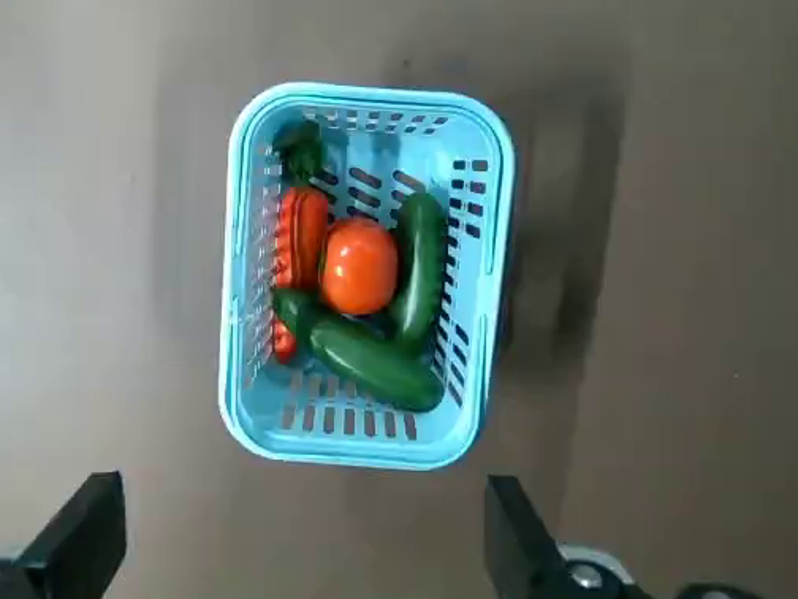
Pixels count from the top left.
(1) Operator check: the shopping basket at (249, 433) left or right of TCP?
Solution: Left.
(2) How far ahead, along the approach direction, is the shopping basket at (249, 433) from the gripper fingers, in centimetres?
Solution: Approximately 30 centimetres.
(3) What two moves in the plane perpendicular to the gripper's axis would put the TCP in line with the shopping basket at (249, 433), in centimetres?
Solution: Left: 6 centimetres, down: 11 centimetres.
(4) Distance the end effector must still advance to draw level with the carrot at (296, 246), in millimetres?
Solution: Approximately 398 millimetres.
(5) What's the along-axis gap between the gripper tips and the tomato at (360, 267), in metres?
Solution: Approximately 0.36 metres.
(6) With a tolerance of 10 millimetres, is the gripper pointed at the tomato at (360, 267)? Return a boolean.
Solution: False
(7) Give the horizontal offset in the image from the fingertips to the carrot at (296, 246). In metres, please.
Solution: Left: 0.03 metres.
